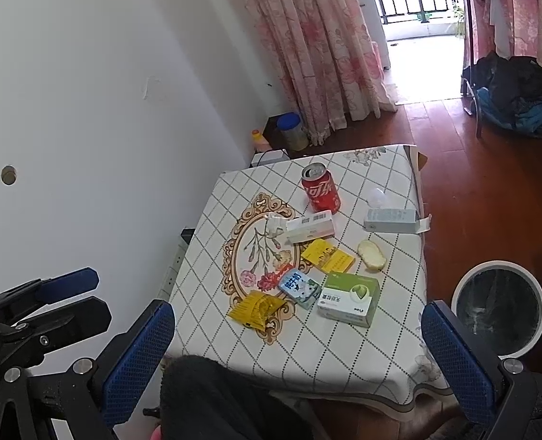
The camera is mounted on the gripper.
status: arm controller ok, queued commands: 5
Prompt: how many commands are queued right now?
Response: there are 5 commands queued.

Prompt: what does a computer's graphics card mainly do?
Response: renders images for the display

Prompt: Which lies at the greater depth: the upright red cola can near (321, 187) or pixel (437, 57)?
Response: pixel (437, 57)

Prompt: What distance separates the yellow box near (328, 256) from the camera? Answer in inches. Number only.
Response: 21.5

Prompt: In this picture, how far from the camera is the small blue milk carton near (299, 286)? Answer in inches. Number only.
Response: 20.0

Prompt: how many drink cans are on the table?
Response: just one

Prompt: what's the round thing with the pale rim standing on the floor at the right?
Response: a waste bin

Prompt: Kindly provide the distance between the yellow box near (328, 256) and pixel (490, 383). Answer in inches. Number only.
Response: 19.5

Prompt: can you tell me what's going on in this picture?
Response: a gripper's black fingers are over a table with a patterned cloth, which has a can, small boxes and packets scattered on it, in a room with a dark red floor.

